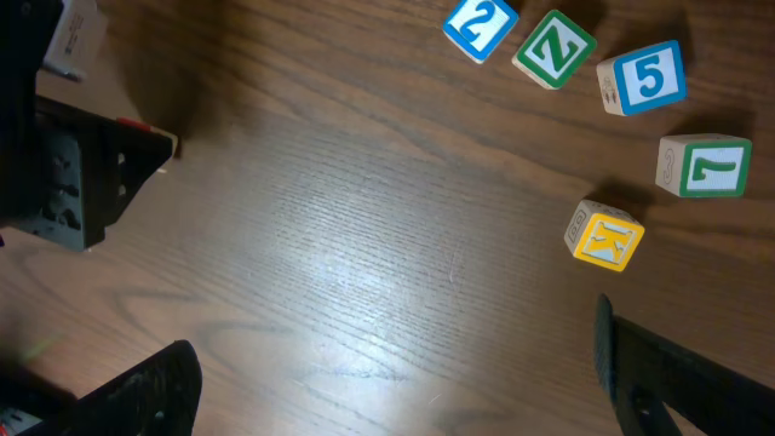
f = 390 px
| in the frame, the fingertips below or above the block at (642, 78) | below |
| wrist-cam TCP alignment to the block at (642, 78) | right by 13.2cm, up by 5.3cm |
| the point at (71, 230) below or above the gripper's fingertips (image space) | above |
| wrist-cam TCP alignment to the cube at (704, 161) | right by 16.9cm, up by 1.2cm |
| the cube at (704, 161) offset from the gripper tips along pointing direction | 12.8cm |
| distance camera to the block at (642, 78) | 20.0cm |
